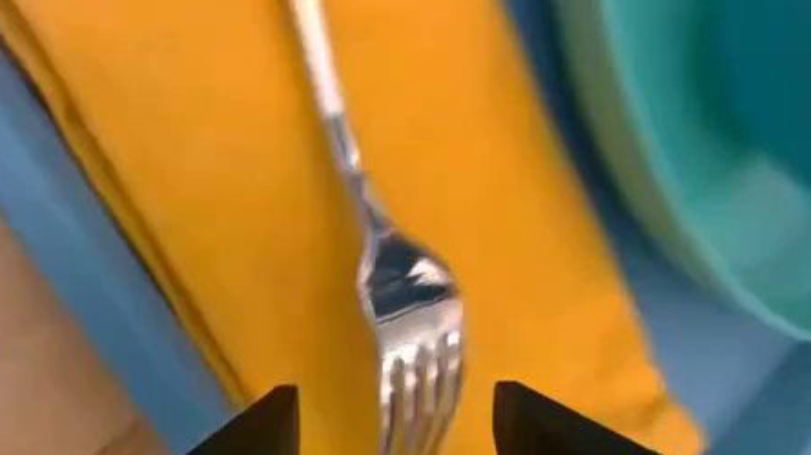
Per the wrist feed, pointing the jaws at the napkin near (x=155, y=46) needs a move up.
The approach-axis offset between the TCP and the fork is 0.9 inches.
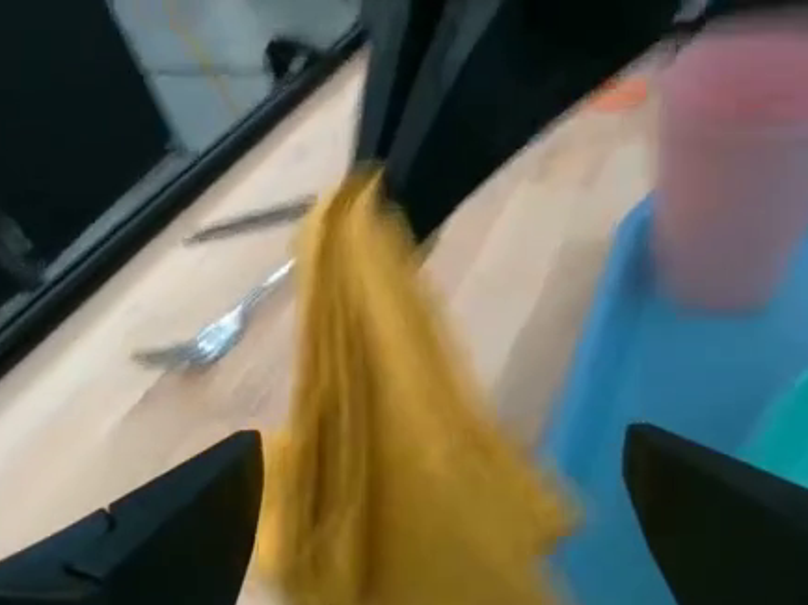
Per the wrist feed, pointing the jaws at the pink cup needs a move up.
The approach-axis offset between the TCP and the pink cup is 7.5 inches.
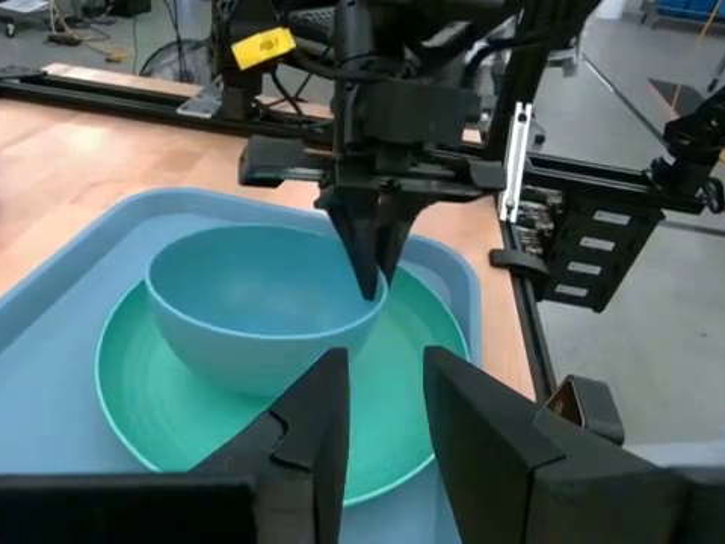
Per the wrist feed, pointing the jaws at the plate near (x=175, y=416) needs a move down.
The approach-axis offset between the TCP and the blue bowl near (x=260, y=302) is 9.8 inches.
